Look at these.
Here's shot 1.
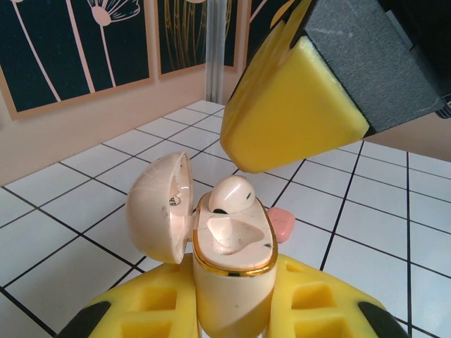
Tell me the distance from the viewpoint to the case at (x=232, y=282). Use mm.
62 mm.
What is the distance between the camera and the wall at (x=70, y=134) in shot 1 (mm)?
541 mm.
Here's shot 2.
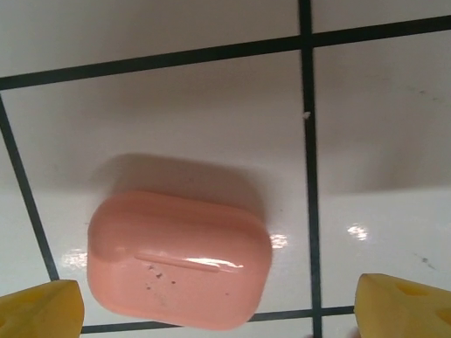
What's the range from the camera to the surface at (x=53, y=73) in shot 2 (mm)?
106 mm.
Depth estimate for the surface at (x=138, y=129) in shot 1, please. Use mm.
683 mm.
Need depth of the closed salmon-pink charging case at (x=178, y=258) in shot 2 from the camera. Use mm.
106 mm.
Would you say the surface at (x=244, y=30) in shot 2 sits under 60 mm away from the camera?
No.
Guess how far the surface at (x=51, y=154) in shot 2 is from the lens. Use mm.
114 mm.
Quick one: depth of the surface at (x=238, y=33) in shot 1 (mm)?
822 mm.
